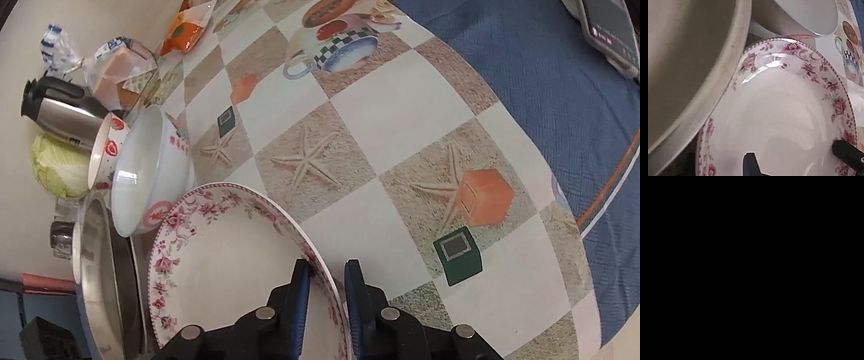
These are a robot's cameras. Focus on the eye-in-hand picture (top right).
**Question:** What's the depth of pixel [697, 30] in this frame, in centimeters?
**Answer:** 9.2cm

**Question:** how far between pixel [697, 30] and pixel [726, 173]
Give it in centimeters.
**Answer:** 8.9cm

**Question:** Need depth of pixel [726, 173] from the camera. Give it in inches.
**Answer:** 4.9in

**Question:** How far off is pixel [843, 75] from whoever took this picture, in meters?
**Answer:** 0.265m

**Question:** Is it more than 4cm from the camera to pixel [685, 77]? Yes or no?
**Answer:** yes

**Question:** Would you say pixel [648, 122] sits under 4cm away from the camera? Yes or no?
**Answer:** no

